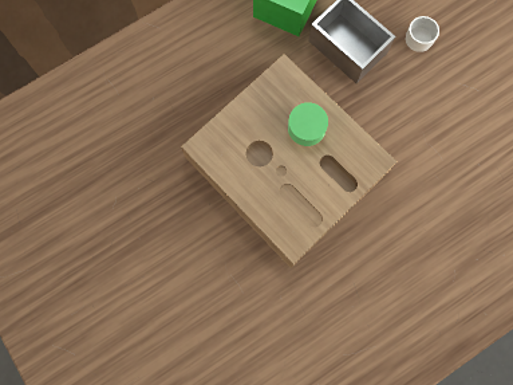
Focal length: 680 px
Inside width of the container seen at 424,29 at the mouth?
About 30 mm
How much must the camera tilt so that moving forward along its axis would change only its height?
About 11°
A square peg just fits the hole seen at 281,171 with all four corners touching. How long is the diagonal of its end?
About 12 mm
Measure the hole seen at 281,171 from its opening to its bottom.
About 4 mm
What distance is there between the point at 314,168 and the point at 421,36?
About 219 mm
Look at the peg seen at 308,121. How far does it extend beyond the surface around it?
About 23 mm
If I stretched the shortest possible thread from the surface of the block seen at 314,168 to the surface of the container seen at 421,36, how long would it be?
About 125 mm
